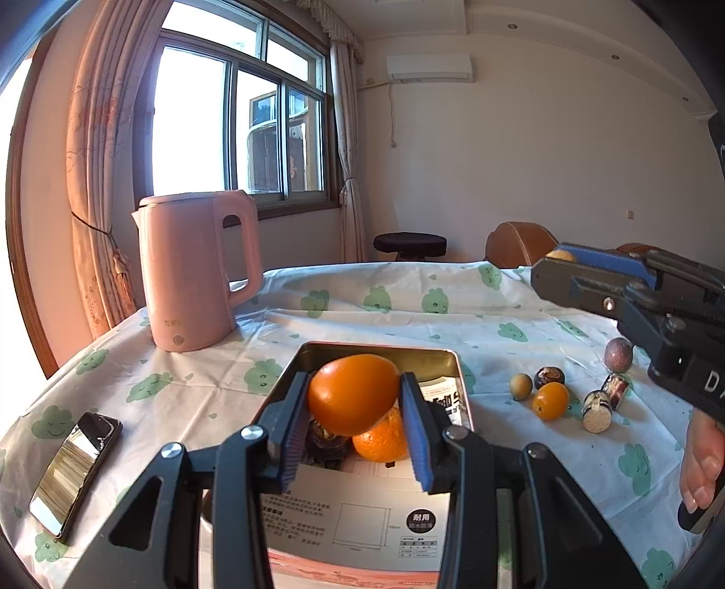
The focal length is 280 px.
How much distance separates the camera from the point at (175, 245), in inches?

11.5

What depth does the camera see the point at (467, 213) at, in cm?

224.4

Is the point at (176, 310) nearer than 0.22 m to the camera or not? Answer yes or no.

no

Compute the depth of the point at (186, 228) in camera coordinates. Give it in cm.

29.5

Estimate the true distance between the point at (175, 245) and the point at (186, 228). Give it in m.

0.026

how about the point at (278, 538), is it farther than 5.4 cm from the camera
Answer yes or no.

yes

